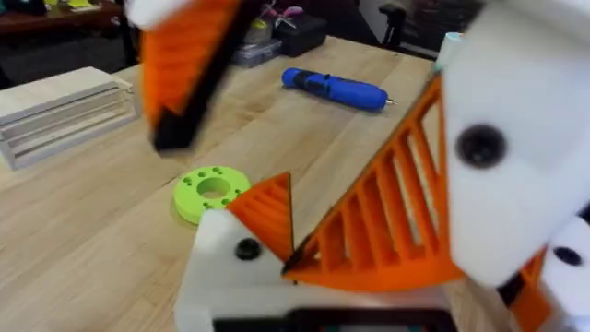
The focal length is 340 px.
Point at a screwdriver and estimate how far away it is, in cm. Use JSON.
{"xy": [355, 93], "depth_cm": 60.3}
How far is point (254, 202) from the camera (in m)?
0.137
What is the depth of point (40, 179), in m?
0.402
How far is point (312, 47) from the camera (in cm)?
86.5
